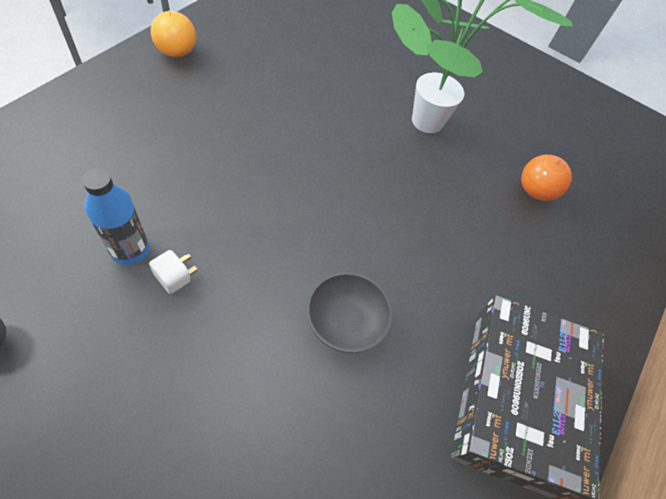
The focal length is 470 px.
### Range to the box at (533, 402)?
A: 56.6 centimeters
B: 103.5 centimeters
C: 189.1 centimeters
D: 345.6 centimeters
A

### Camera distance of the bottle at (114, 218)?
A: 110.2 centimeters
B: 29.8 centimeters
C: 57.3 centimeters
C

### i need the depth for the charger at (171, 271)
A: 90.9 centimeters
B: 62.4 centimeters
B

